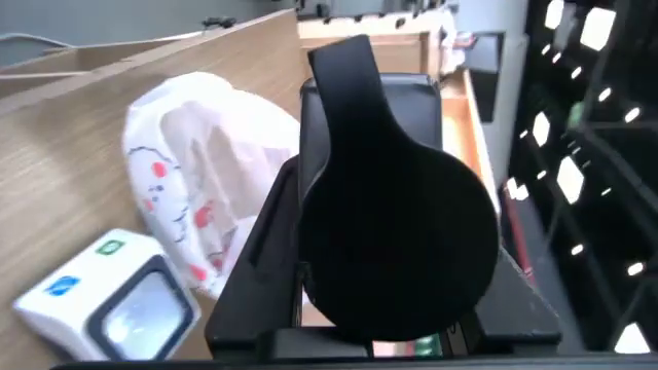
Q: Are the camera and the surface at 83,303 separated by more than 12 cm?
A: Yes.
Q: Not the pixel distance, the real one: how far is the surface at 177,327 from the surface at 76,228? Tell me briefly.
A: ~13.3 cm
Q: Camera-to-surface at 27,308 range? Tell me briefly.
A: The camera is 24.8 cm from the surface at 27,308.
Q: Let me know the depth of the surface at 177,327. Tell me briefly.
A: Around 33.5 cm.
Q: How far off is the surface at 63,184 from the surface at 30,116? Tell me briefly.
A: 6.0 cm
Q: Distance from the surface at 112,316 to the surface at 27,308? Tell me briefly.
A: I get 5.6 cm.
Q: does the surface at 112,316 sit further than 10 cm away from the lens
A: Yes.
Q: Less than 60 cm between the lens and the surface at 30,116?
A: Yes.
